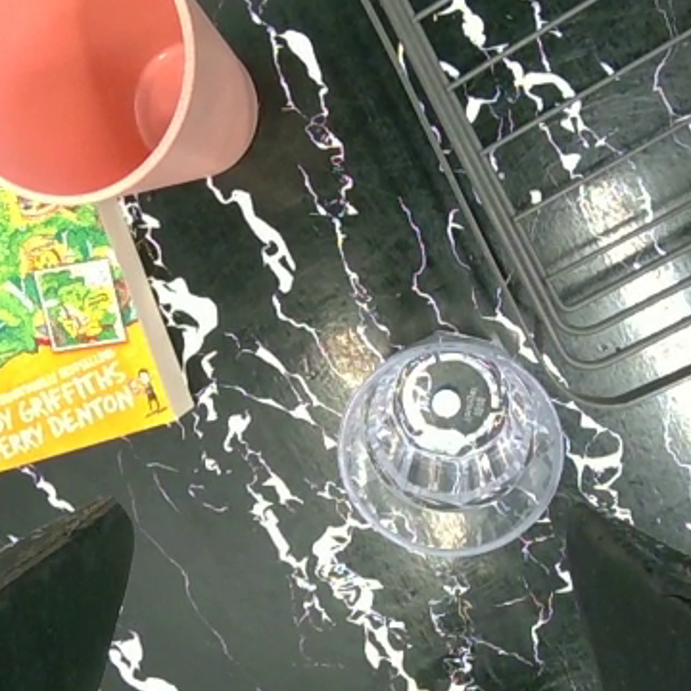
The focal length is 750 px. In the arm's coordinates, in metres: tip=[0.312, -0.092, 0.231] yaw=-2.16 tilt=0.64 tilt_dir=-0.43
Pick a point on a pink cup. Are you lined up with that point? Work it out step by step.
Pink cup: at (83, 77)
Spot straight below the gripper: (411, 349)
Offset right in the picture ≈ -0.134 m
Offset up in the picture ≈ 0.116 m
Picture right, in the arm's axes = (cos(yaw), sin(yaw)) = (cos(-2.16), sin(-2.16)) = (-0.556, -0.831)
Picture up, in the arm's axes = (-sin(yaw), cos(yaw)) = (0.831, -0.556)
Move = offset right × picture right + offset up × picture up = -0.134 × (-0.556, -0.831) + 0.116 × (0.831, -0.556) = (0.171, 0.047) m
Goal = tip + move = (0.312, -0.092) + (0.171, 0.047) = (0.483, -0.045) m
Distance to move = √(0.171² + 0.047²) = 0.177 m
Lined up (within 0.02 m)? 0.177 ≥ 0.02, so no
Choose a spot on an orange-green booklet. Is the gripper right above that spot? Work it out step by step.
Orange-green booklet: at (16, 304)
Spot straight below the gripper: (411, 349)
Offset right in the picture ≈ -0.187 m
Offset up in the picture ≈ 0.021 m
Picture right, in the arm's axes = (cos(yaw), sin(yaw)) = (cos(-2.16), sin(-2.16)) = (-0.556, -0.831)
Picture up, in the arm's axes = (-sin(yaw), cos(yaw)) = (0.831, -0.556)
Move = offset right × picture right + offset up × picture up = -0.187 × (-0.556, -0.831) + 0.021 × (0.831, -0.556) = (0.121, 0.144) m
Goal = tip + move = (0.312, -0.092) + (0.121, 0.144) = (0.433, 0.052) m
Distance to move = √(0.121² + 0.144²) = 0.188 m
Lined up (within 0.02 m)? 0.188 ≥ 0.02, so no
